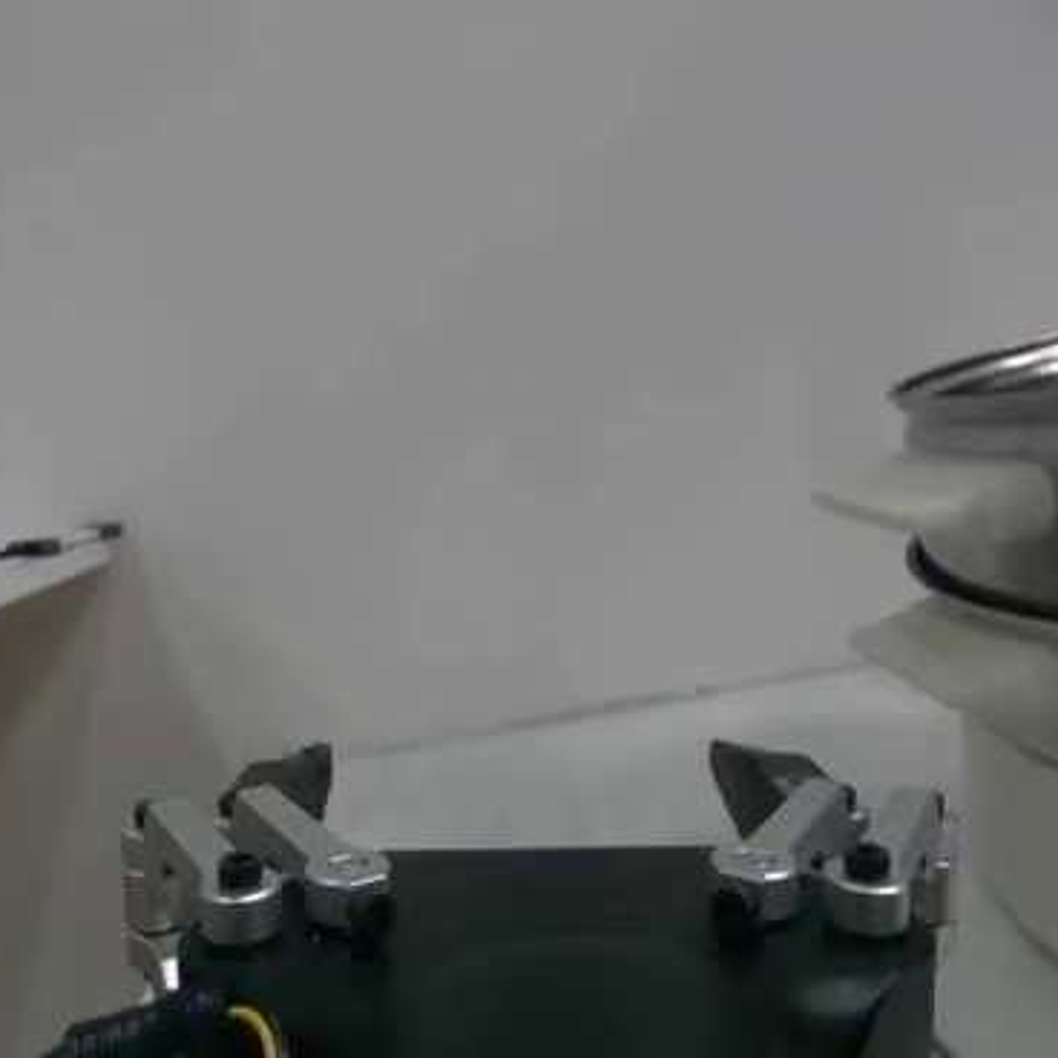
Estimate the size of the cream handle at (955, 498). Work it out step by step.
Physical size ~ 7.8 cm
Edges: (820, 491), (1056, 504)
Size in the image = sqrt((1056 - 820)**2 + (504 - 491)**2) = 236 px
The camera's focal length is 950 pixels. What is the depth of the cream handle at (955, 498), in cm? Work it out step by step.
Depth = focal length * physical size / size in the image = 950 * 7.8 / 236 = 31.4 cm
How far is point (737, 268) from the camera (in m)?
0.646
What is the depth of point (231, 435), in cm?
69.7
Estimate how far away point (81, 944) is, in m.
0.787
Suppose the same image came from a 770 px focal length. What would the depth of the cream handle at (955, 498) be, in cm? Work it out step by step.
Depth = focal length * physical size / size in the image = 770 * 7.8 / 236 = 25.4 cm
